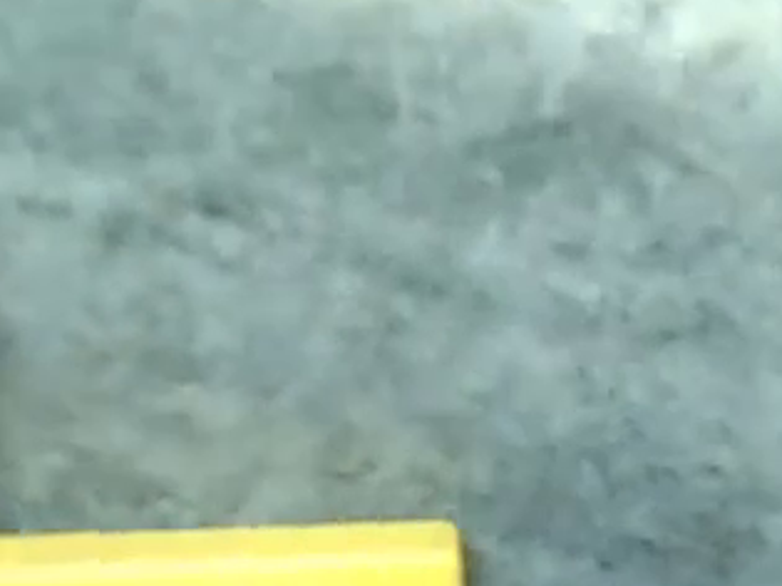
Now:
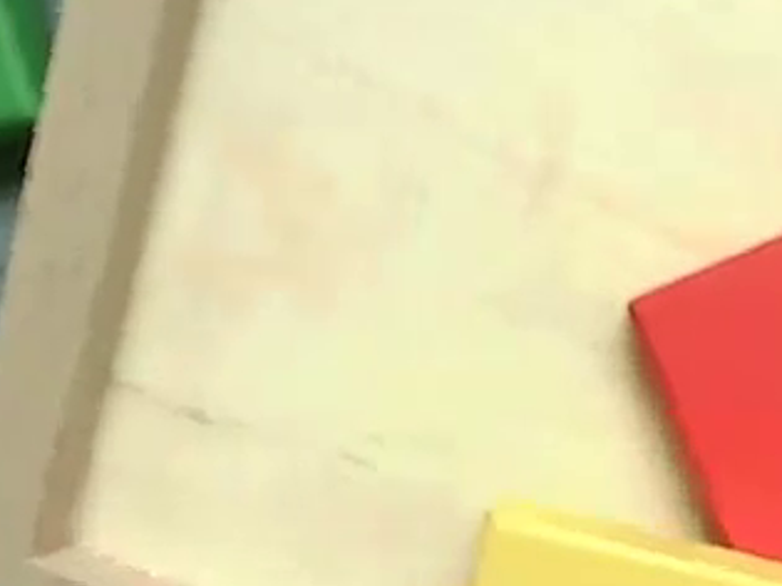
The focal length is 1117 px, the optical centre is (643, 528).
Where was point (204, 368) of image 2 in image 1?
out of view
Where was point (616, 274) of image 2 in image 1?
out of view
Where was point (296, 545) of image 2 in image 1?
out of view
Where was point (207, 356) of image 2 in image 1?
out of view
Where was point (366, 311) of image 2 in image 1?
out of view
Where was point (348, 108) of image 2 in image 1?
out of view
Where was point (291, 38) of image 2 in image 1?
out of view
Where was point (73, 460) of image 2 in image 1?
out of view
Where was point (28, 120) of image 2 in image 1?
out of view
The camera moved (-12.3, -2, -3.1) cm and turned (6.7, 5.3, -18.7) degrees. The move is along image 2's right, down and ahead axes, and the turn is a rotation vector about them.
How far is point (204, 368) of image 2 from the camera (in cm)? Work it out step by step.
Match in image 1: out of view, so can't triangulate
Depth by eye ~ 12.8 cm
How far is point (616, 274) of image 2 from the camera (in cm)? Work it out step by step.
Match in image 1: out of view, so can't triangulate
Depth by eye ~ 12.5 cm
